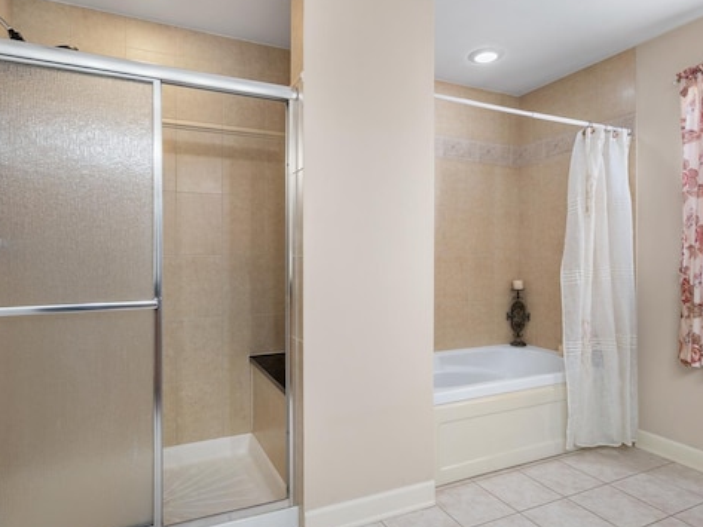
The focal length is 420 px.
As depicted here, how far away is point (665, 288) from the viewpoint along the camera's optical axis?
8.68 feet

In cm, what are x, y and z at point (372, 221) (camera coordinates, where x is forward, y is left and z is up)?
(195, -9, 19)

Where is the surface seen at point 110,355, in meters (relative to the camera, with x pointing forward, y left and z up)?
(1.57, 0.93, -0.35)

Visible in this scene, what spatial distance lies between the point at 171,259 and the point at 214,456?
4.13 ft

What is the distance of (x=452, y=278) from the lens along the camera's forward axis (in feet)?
11.0

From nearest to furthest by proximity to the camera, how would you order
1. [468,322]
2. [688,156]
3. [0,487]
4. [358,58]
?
[0,487], [358,58], [688,156], [468,322]

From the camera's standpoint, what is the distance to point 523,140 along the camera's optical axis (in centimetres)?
360

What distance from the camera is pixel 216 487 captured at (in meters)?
2.23

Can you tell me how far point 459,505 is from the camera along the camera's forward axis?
2090 mm

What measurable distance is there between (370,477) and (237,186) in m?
1.85

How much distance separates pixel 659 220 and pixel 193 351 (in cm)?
299

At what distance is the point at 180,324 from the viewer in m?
2.51

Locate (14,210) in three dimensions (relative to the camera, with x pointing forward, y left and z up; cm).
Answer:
(143, 118, 19)

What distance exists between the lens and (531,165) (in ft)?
11.6

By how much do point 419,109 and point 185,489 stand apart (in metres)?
2.33

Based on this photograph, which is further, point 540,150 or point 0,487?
point 540,150

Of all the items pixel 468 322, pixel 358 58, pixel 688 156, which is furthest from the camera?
pixel 468 322

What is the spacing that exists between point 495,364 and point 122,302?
2826mm

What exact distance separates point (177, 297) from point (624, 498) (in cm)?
266

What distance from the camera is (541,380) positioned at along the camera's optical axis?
8.51 ft

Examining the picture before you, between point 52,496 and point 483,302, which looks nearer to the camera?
point 52,496

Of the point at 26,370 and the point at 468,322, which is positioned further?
the point at 468,322

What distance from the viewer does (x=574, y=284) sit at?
8.53ft
